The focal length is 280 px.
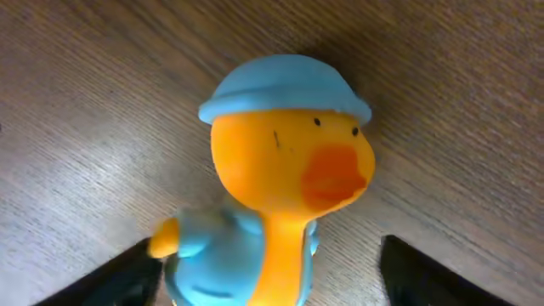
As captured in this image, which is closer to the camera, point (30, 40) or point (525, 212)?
point (525, 212)

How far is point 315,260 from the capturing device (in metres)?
0.132

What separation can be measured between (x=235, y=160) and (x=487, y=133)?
9.9 cm

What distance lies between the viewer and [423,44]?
4.06 inches

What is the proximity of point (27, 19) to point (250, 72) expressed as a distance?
0.128 meters

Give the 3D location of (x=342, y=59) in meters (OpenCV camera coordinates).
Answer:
(0.028, -0.037, 0.109)

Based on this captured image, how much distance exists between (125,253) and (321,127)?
66mm

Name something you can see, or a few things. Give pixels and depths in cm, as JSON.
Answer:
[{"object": "duck", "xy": [285, 161], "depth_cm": 7.2}]

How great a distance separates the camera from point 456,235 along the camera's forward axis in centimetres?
11.7

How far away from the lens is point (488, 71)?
101mm

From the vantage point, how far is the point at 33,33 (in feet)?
0.431

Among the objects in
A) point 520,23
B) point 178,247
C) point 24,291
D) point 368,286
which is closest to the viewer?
point 178,247

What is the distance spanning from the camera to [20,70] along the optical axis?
13.8cm

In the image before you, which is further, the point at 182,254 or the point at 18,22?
the point at 18,22

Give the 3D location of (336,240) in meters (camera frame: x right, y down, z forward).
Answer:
(0.029, 0.041, 0.128)

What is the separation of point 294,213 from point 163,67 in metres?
0.092

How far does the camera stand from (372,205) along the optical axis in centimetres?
12.1

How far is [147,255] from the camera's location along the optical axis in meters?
0.085
